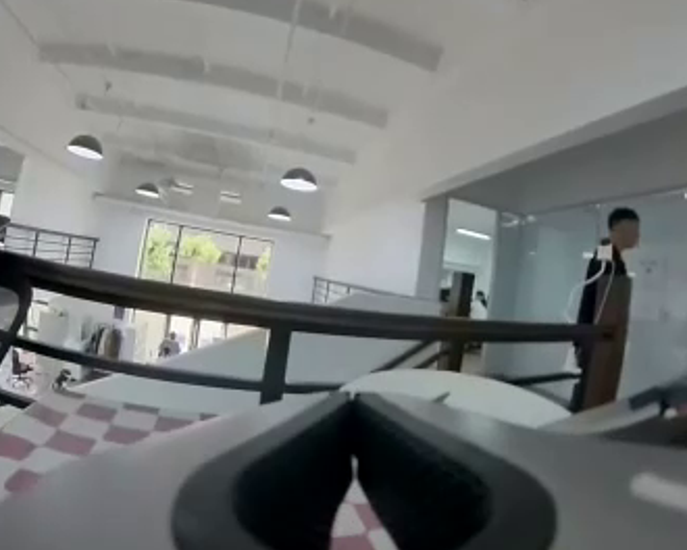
Query: From the camera, how far is the point at <304, 238>?
Result: 5.91m
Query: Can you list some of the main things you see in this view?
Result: Railing, hanging lamps, window, person, checkered surface, walls
Query: Not the pixel distance, the real one: how far is the point seen at <506, 398> from the point at <236, 28>?
Result: 4.14m
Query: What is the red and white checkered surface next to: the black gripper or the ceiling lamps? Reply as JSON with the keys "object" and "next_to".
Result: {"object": "red and white checkered surface", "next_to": "black gripper"}
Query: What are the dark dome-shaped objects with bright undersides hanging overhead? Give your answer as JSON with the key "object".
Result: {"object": "pendant lamps"}
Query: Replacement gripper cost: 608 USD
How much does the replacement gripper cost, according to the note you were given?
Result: 608 USD
